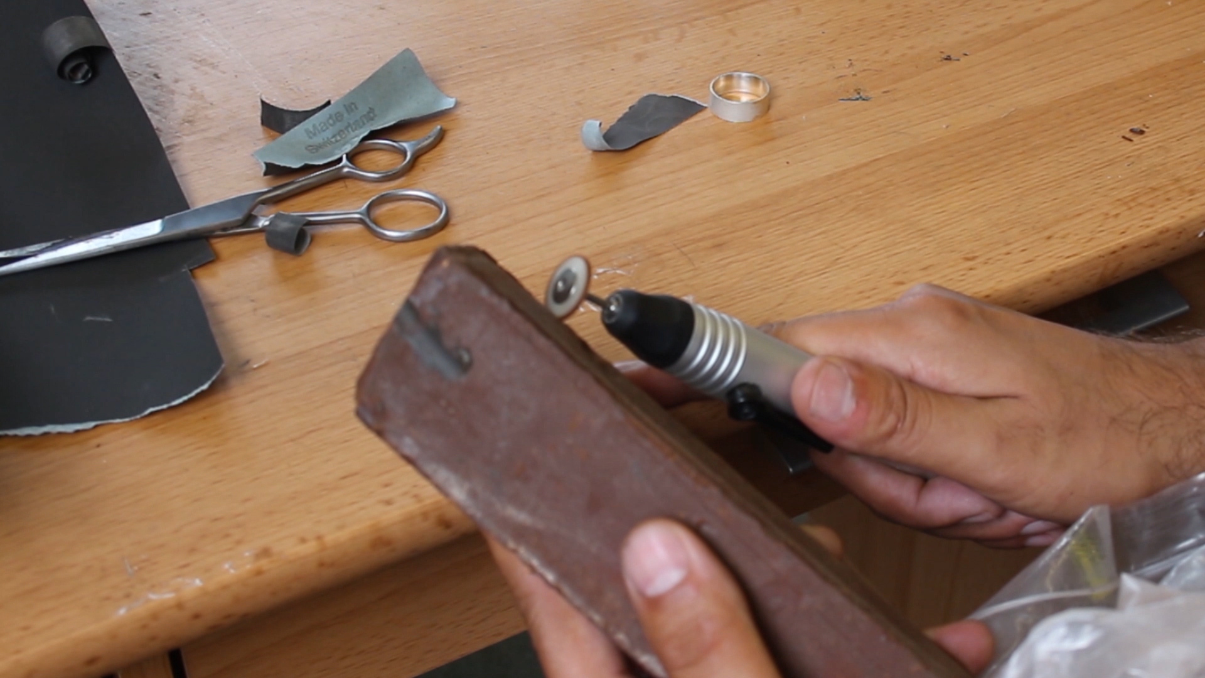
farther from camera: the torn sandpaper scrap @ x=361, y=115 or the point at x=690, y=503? the torn sandpaper scrap @ x=361, y=115
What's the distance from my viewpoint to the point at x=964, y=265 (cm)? ~60.7 centimetres
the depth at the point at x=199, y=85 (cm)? ~69.1 centimetres
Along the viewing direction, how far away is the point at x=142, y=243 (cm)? ~59.5 centimetres
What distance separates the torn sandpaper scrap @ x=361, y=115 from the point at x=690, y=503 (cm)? ~29.0 centimetres
